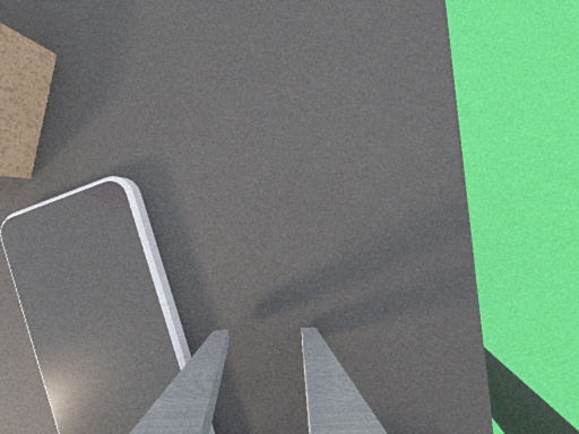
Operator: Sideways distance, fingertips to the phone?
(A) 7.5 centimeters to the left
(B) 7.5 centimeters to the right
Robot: (A) 7.5 centimeters to the left
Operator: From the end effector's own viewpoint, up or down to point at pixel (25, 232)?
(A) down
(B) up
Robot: (B) up
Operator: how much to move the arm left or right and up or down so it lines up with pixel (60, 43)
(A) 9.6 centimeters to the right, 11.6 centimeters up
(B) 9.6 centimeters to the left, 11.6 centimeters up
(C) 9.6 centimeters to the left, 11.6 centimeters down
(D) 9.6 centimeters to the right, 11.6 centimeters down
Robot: (B) 9.6 centimeters to the left, 11.6 centimeters up
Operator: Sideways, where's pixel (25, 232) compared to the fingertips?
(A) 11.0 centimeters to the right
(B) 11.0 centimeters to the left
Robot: (B) 11.0 centimeters to the left
